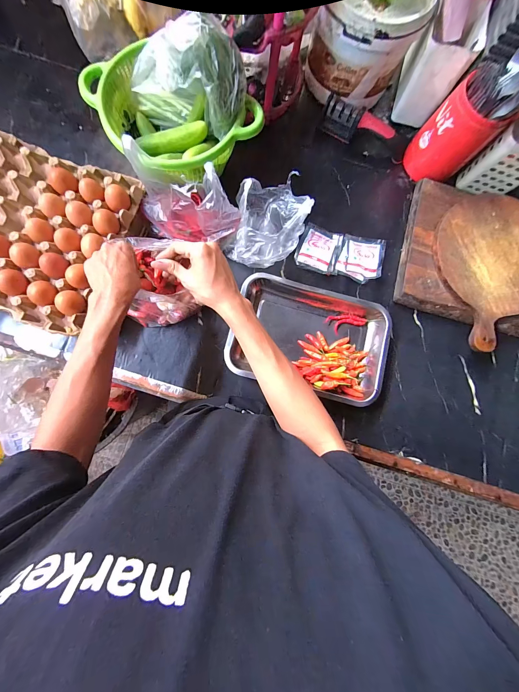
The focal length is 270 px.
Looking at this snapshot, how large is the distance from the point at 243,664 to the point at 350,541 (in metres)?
0.107

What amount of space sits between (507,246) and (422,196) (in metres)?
0.201

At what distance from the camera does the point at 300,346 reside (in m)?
0.560

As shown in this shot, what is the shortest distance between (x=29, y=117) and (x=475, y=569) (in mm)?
2362

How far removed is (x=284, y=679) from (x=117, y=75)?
30.51 inches

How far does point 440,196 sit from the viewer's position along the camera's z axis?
595mm

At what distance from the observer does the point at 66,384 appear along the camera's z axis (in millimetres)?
341

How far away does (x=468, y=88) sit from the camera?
48.7 centimetres

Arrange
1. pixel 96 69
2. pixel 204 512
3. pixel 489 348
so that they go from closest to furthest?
pixel 204 512 → pixel 96 69 → pixel 489 348

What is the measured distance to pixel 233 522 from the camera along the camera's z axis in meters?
0.207

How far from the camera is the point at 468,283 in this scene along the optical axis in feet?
1.828

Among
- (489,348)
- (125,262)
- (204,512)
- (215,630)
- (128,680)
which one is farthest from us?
(489,348)

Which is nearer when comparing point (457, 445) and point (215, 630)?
point (215, 630)

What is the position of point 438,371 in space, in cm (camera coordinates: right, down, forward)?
(37.1, 5.2, 58.8)

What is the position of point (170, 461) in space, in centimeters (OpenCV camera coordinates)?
(-8.5, 10.9, 26.2)

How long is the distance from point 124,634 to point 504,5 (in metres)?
0.943

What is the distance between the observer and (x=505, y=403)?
0.593 metres

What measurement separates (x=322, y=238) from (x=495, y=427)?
525mm

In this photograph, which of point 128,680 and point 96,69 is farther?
point 96,69

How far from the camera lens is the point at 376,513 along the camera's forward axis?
239 mm

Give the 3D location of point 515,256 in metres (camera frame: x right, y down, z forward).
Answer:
(0.528, -0.187, 0.580)

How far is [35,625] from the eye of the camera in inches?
5.28

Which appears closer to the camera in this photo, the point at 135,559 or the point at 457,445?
the point at 135,559
